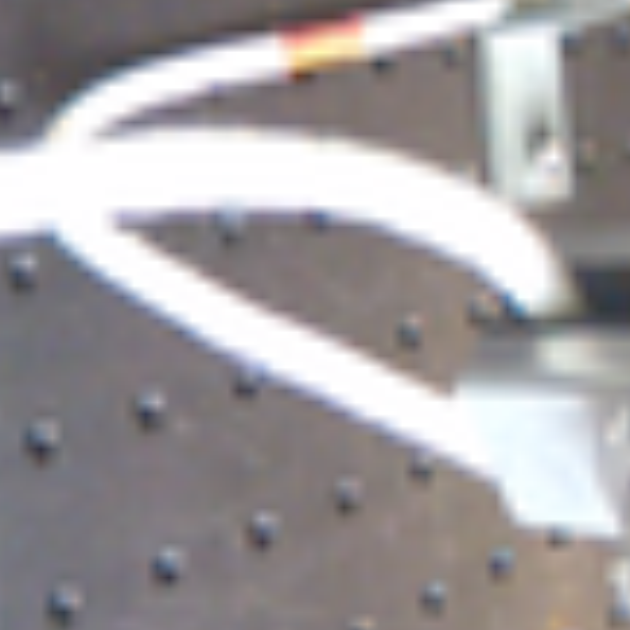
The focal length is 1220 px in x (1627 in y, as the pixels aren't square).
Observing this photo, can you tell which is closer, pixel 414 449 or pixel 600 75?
pixel 414 449

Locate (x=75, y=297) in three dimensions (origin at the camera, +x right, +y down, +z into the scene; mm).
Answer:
(-46, -3, 233)

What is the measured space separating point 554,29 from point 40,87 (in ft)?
0.511

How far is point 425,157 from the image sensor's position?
0.974 feet

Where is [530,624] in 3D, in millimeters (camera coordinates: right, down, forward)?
(58, 61, 319)

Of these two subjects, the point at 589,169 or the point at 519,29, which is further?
the point at 589,169

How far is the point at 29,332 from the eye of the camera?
226 mm

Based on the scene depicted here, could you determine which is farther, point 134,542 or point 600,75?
point 600,75

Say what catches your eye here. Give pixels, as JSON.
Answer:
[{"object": "looped cable", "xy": [227, 180]}]

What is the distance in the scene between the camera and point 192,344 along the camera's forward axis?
25.1 cm

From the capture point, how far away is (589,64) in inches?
13.45

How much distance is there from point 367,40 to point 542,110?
79 mm

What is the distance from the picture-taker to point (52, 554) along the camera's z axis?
8.98 inches

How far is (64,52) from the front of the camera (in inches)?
9.16

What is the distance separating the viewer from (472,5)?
0.932 ft

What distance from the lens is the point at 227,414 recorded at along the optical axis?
25.6 cm

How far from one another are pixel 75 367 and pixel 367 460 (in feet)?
0.257

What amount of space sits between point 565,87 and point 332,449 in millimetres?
113
